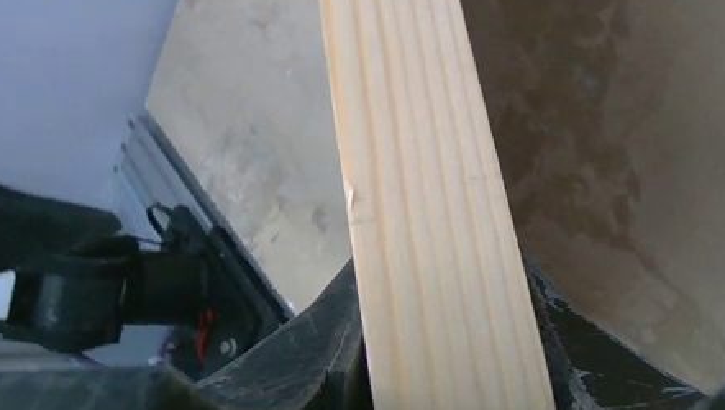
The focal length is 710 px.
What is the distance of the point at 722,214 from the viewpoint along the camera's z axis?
10.92 inches

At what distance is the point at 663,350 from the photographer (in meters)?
0.29

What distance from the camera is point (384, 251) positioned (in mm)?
102

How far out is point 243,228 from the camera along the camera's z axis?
24.15 inches

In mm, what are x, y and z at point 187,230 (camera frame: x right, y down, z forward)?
(-154, 21, 673)

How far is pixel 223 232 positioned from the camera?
0.64m

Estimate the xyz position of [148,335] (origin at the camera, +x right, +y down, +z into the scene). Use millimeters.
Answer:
(-201, 123, 729)

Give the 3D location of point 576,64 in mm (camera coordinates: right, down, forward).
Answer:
(108, -71, 345)

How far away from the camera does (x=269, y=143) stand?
23.40 inches

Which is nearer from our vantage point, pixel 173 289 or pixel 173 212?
pixel 173 289

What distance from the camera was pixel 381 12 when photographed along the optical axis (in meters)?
0.12

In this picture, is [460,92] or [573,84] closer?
[460,92]

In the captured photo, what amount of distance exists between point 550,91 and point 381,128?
10.67 inches

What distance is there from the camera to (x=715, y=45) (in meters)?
0.28

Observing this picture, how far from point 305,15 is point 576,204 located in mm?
314

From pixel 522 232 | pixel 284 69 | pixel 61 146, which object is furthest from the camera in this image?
pixel 61 146

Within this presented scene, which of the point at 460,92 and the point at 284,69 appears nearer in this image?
the point at 460,92

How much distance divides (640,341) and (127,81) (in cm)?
68.5

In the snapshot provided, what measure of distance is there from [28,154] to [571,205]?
0.67m

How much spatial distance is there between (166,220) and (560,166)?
48.2cm

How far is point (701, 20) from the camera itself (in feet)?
0.95

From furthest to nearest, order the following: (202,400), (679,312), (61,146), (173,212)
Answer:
(61,146) > (173,212) > (679,312) > (202,400)

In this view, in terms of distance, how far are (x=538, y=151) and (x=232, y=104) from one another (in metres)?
0.37
